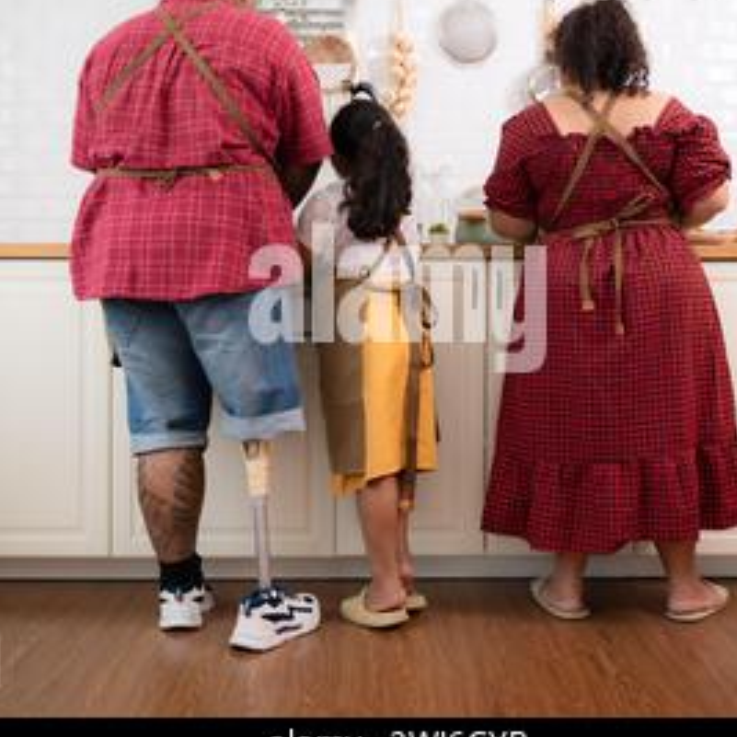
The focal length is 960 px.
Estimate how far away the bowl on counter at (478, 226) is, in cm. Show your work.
Endpoints: (454, 239), (500, 240)
Physical span ≈ 12.2 cm
Apparent span = sqrt((500 - 454)^2 + (240 - 239)^2) = 46 px
Depth = focal length * physical span / apparent span = 960 * 12.2 / 46 = 254.6 cm
